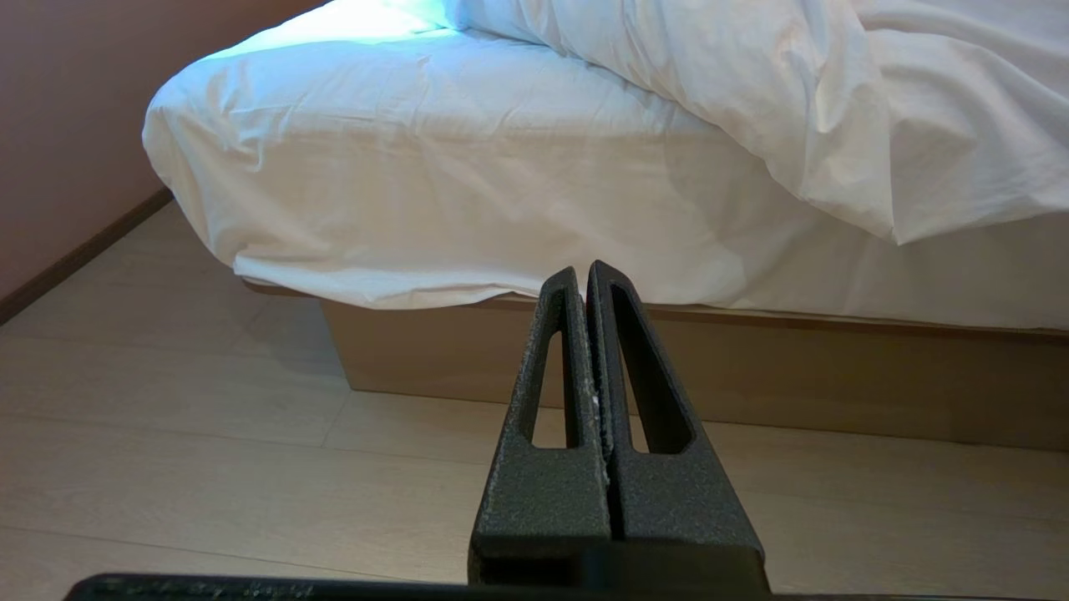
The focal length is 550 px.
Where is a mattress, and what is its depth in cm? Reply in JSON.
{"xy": [402, 161], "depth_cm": 65.8}
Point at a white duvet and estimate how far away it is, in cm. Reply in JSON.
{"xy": [892, 101], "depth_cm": 47.8}
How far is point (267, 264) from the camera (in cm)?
77.3
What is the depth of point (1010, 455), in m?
0.864
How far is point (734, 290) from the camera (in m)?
0.668
